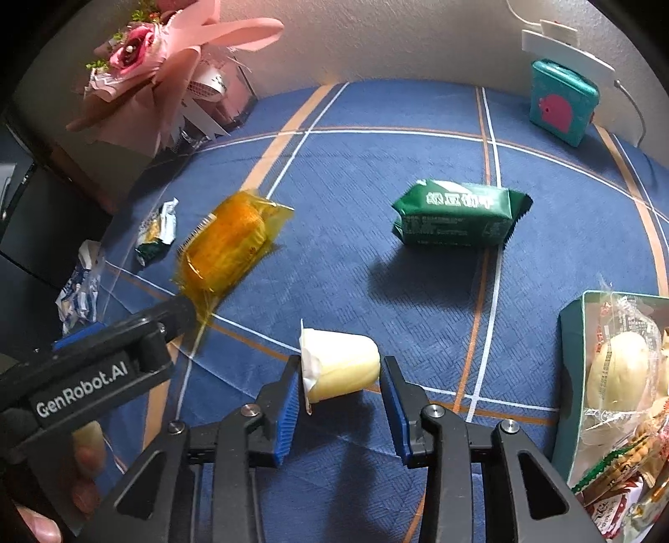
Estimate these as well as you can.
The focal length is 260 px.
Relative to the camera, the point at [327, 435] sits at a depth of 13.6 centimeters.
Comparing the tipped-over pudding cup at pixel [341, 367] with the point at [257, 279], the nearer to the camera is the tipped-over pudding cup at pixel [341, 367].
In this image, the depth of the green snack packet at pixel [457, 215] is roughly 12.5 centimeters.
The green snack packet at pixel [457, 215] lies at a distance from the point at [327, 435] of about 14.6 centimeters.
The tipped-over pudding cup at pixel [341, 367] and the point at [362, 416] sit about 4.9 centimeters from each other.
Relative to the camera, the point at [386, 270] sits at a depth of 16.5 centimeters.
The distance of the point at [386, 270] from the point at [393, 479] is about 13.0 centimeters.
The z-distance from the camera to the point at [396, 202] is 14.3 centimeters.
